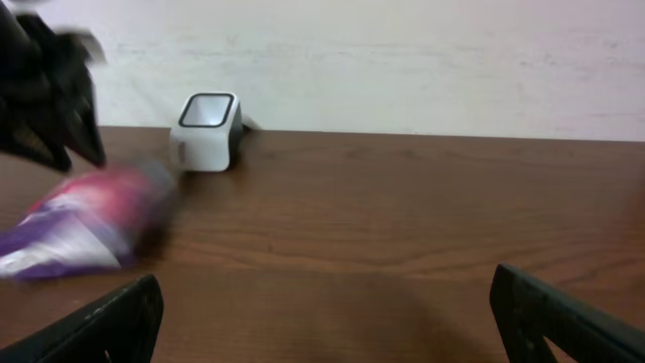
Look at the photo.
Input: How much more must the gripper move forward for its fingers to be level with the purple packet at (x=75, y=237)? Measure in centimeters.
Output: About 16.9 centimeters
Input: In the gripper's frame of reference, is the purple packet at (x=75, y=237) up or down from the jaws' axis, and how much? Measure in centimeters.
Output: Down: 9.6 centimeters
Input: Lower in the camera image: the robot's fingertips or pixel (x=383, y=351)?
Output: Pixel (x=383, y=351)
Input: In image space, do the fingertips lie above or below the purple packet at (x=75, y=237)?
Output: Below
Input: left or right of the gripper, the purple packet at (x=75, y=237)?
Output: Left
